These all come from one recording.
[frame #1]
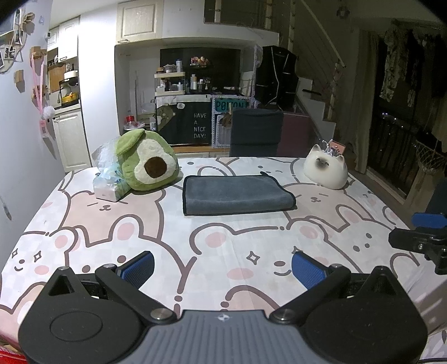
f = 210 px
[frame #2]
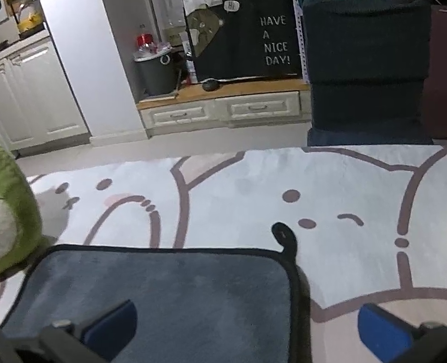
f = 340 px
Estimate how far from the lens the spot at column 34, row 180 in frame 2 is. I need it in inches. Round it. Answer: approximately 21 in
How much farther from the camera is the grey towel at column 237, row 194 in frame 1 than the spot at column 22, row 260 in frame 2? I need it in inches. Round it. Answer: 8 in
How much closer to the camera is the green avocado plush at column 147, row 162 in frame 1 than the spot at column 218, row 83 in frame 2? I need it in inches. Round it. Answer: 57 in
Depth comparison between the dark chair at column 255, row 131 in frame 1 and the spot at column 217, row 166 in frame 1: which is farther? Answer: the dark chair at column 255, row 131 in frame 1
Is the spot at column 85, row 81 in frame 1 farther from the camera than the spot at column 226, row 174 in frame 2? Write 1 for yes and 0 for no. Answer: 1
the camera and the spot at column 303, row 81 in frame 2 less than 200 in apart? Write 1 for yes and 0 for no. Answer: 1
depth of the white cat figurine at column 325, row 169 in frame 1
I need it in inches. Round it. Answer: approximately 25 in
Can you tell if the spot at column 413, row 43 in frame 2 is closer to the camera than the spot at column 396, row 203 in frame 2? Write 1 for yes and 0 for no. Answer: 0
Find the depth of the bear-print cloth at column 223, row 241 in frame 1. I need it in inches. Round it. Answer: approximately 18 in
